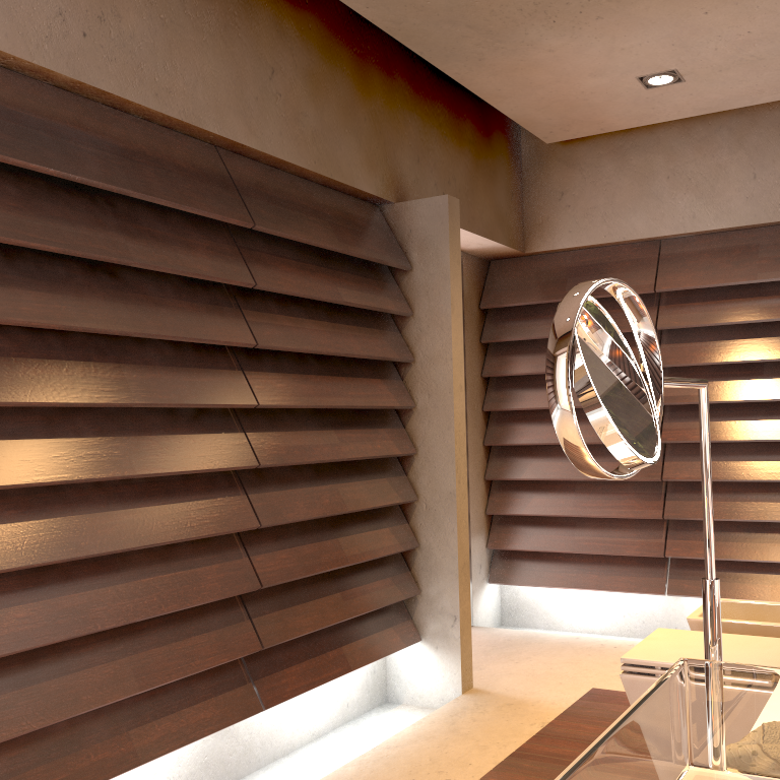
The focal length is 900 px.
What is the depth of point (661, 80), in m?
3.78
